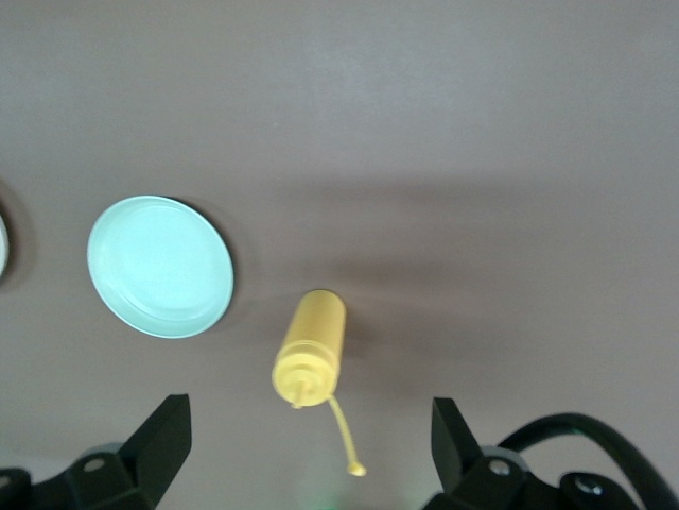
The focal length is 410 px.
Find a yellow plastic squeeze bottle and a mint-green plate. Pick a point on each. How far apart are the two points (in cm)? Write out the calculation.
Yellow plastic squeeze bottle: pixel (305, 374), depth ≈ 39.5 cm
Mint-green plate: pixel (159, 260), depth ≈ 55.7 cm
Offset across the image ≈ 23.8 cm
Depth offset = 55.7 − 39.5 = 16.2 cm
Total distance = √(offset across the image² + depth offset²) = √(23.8² + 16.2²) = 28.8 cm
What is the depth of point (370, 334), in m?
0.563
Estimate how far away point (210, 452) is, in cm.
66.0
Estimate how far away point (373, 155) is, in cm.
49.0
